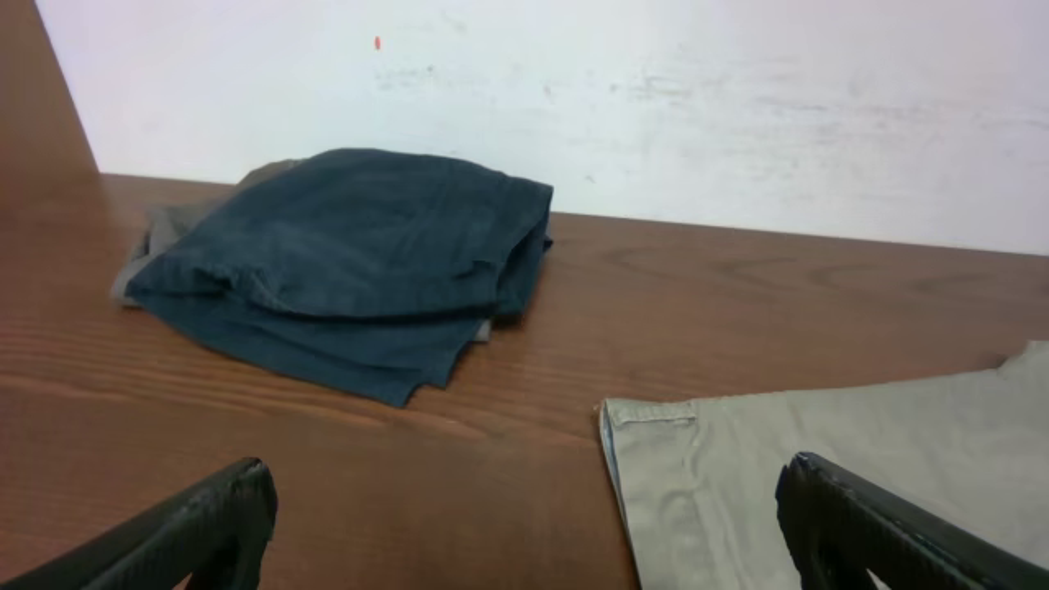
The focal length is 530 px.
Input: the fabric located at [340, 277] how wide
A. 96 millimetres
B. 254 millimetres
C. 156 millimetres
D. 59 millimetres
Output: B
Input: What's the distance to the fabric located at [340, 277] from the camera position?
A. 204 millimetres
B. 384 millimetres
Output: B
